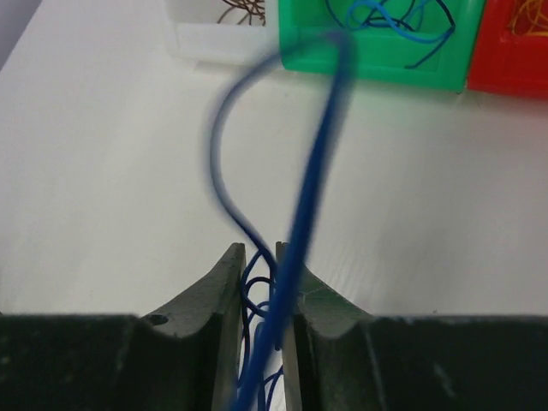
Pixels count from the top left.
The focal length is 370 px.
what's the real distance the spot at (92, 298) to the spot at (246, 48)
Use mm. A rough figure will do.
=> 239
Does the gap between the lens and the spot at (110, 173) exceed 200 mm? (yes/no)
=> yes
Quick check: how far is the spot at (527, 53) from the spot at (110, 173)? Use mm. A rough figure will do.
=> 329
